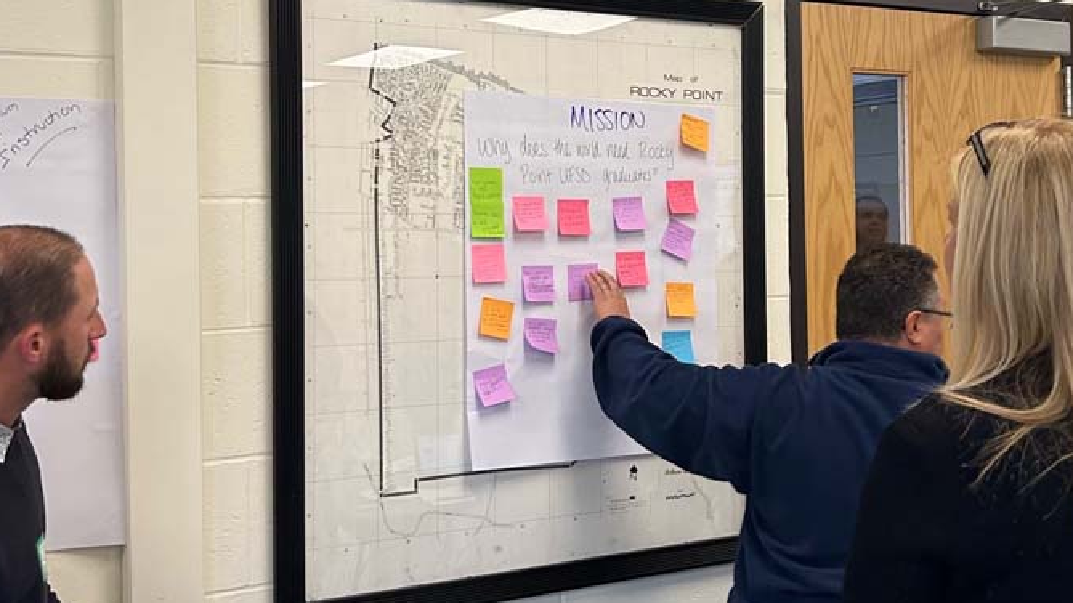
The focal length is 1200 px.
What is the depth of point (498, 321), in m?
2.100
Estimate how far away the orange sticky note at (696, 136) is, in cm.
231.2
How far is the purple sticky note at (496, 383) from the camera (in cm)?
209.8
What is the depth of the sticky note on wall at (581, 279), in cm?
218.6
